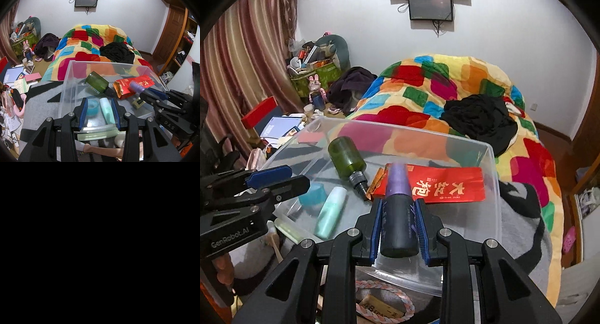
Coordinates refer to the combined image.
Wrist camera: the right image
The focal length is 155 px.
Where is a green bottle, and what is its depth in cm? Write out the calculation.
Location: (346, 157)
Edge pixels: (339, 176), (365, 161)
Span in the image = sqrt((365 - 339)^2 + (176 - 161)^2) = 30 px
Real span: about 4.0 cm
Distance = focal length * real span / span in the image = 155 * 4.0 / 30 = 20.7 cm
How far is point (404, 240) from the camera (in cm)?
8.7
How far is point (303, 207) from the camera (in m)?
0.188
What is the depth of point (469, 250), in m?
0.065
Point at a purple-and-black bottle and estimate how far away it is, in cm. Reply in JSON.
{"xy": [398, 206], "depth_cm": 10.6}
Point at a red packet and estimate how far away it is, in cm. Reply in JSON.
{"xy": [449, 186], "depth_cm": 15.5}
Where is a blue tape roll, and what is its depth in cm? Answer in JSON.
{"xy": [312, 196], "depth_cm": 18.0}
